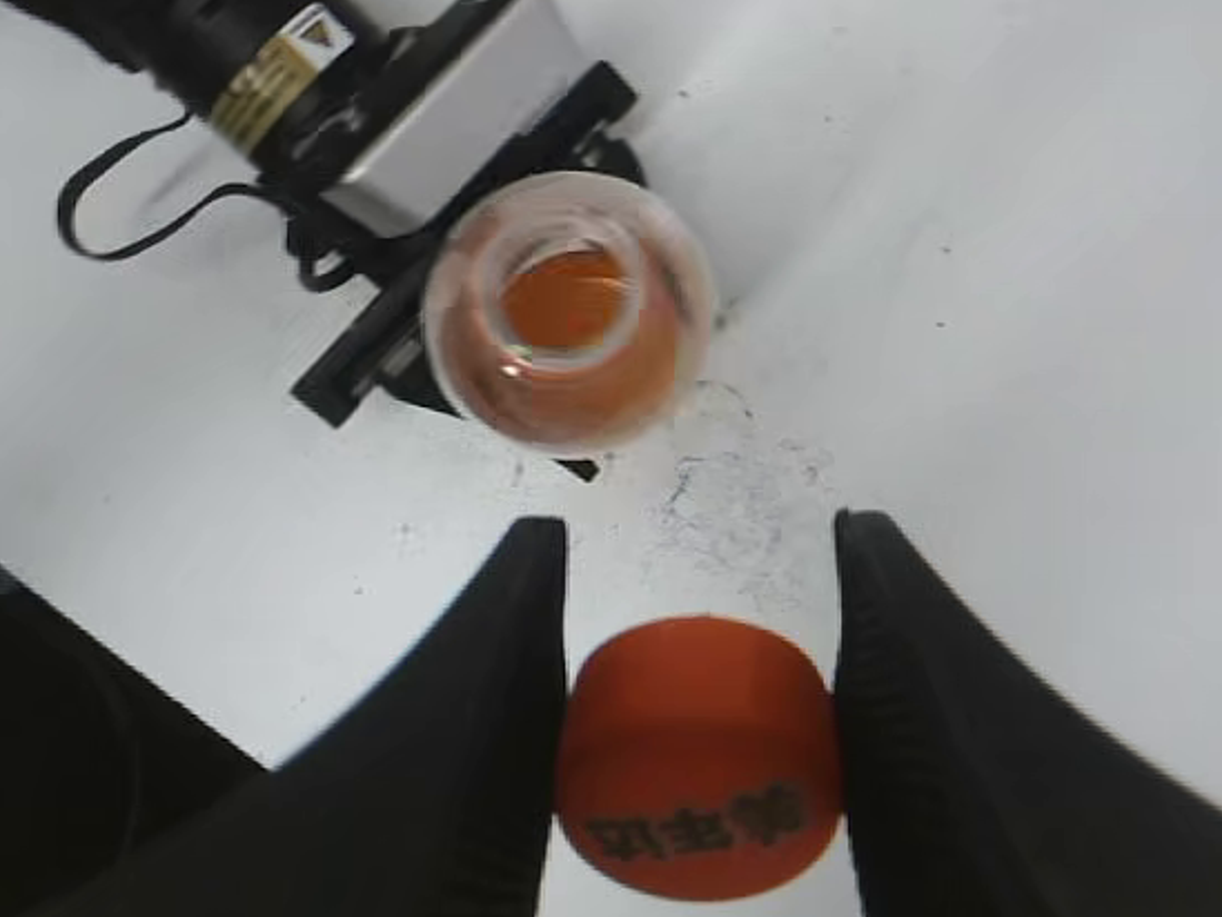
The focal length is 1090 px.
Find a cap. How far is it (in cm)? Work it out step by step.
Position in the image: (700, 757)
Edges: (700, 615), (700, 902)
Size in pixels = 902 − 615 = 287 px
Real size ≈ 3.0 cm
Distance from the camera = focal length × real size ÷ size in pixels = 1090 × 3.0 ÷ 287 = 11.4 cm
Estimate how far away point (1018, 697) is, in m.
0.08
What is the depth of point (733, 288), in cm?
40.9
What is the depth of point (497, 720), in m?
0.08
